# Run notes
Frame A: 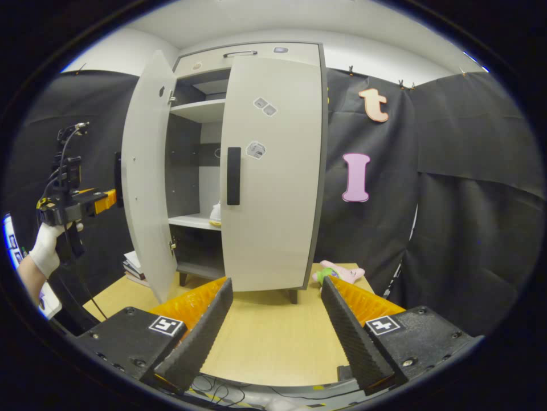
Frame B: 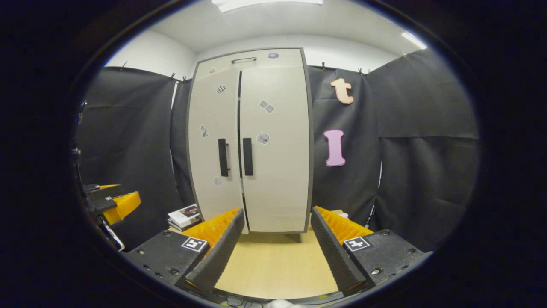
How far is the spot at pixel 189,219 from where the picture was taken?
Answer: Approximately 56.7 cm
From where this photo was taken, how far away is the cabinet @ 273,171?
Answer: Approximately 47.9 cm
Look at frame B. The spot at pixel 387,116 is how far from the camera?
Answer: Approximately 75.0 cm
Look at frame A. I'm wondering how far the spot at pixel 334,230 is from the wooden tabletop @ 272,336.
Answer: Approximately 76.2 cm
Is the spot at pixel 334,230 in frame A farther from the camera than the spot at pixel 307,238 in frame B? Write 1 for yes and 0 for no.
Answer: 1
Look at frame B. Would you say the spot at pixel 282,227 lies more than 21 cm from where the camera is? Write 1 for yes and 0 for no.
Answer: 1
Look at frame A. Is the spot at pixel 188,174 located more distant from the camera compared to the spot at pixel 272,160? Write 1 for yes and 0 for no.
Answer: 1
